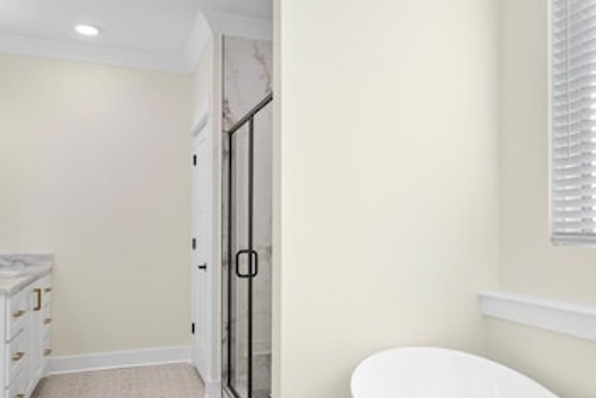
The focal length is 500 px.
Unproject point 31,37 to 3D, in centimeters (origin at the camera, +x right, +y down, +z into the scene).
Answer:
(-205, -124, 409)

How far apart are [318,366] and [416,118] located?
113 centimetres

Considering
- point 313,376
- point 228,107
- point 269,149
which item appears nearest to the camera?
point 313,376

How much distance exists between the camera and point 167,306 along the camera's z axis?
4.36 metres

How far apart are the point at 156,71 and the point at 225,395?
2.74 m

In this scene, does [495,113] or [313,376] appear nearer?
[313,376]

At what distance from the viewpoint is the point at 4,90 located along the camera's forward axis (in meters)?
4.05

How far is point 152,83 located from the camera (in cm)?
444

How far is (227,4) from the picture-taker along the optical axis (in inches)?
134

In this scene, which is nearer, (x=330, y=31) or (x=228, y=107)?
(x=330, y=31)

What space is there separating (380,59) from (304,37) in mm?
348

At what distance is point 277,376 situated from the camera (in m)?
1.93

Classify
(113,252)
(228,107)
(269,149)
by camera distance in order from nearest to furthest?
(269,149) → (228,107) → (113,252)

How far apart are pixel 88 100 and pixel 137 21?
3.02 ft

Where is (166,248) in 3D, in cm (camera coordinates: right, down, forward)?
(-113, 44, 441)

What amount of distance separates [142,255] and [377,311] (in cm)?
281

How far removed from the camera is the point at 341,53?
81.7 inches

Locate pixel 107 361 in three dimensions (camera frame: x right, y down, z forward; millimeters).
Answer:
(-1553, 1342, 4151)

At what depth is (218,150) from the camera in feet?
11.8

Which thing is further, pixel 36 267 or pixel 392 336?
pixel 36 267

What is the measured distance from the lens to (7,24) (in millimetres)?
3838

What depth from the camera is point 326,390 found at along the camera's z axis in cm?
196

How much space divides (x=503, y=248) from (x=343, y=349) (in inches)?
36.0
